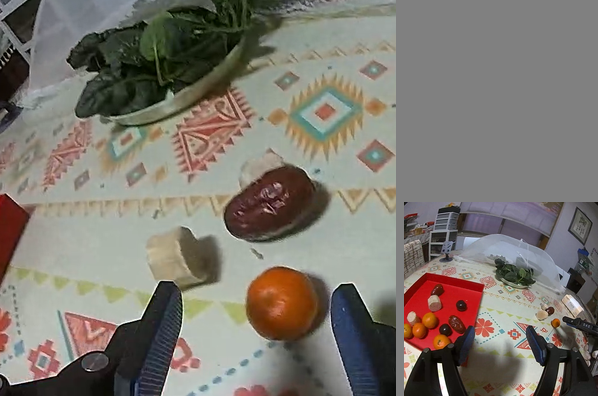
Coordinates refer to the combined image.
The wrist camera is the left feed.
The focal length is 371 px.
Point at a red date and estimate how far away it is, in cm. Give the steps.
Location: (269, 202)
Opposite edges: (230, 234), (311, 179)
Apparent size = sqrt((311 - 230)^2 + (234 - 179)^2) = 98 px
Physical size: about 5.2 cm
Depth = focal length * physical size / apparent size = 371 * 5.2 / 98 = 19.7 cm
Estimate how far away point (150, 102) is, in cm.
31.9
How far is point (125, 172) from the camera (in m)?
0.297
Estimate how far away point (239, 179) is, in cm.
24.3
